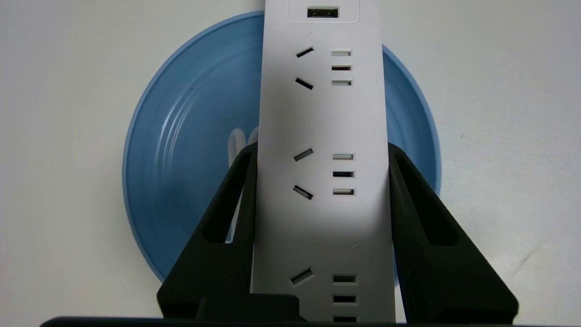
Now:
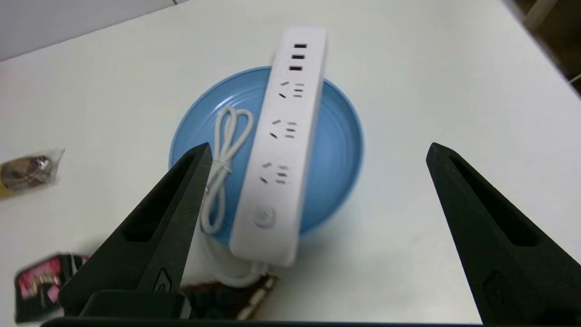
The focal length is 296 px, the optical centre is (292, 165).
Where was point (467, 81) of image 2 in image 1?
out of view
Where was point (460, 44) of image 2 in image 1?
out of view
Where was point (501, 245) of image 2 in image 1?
on the gripper
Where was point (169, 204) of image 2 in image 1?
on the gripper
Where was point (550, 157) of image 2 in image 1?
out of view
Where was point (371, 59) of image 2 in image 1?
out of view
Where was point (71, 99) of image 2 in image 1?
out of view
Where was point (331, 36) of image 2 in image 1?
out of view
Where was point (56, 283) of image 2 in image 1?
out of view
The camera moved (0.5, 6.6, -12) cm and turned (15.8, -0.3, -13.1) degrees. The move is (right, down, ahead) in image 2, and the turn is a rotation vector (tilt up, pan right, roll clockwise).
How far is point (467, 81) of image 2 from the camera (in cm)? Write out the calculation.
Same point in image 1: out of view, so can't triangulate
Depth by eye ≈ 32.5 cm
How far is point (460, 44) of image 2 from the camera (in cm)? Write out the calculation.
Same point in image 1: out of view, so can't triangulate
Depth by eye ≈ 34.6 cm
